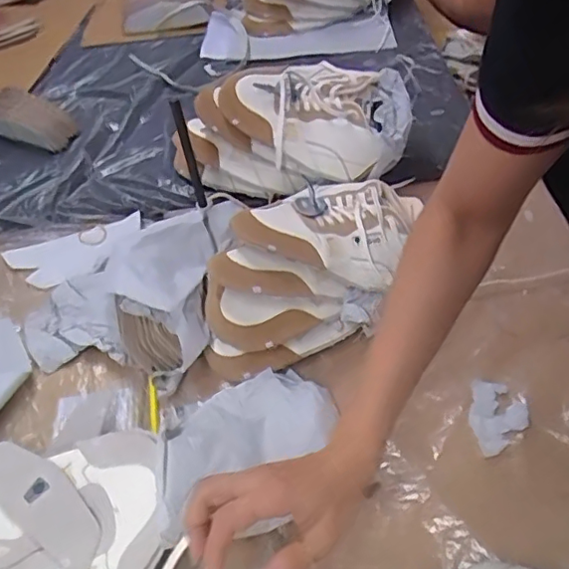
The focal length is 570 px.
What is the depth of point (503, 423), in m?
0.56
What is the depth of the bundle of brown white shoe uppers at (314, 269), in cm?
62.6
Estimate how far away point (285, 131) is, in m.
0.69
